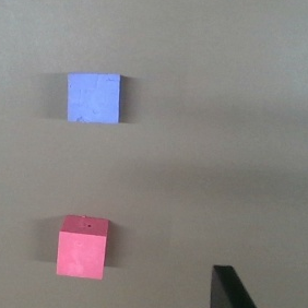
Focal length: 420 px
The true width of the pinkish-red cube at <82, 249> is 61 millimeters.
The vector from the pinkish-red cube at <82, 249> to the purple-blue cube at <94, 96> has a length of 194 millimeters.
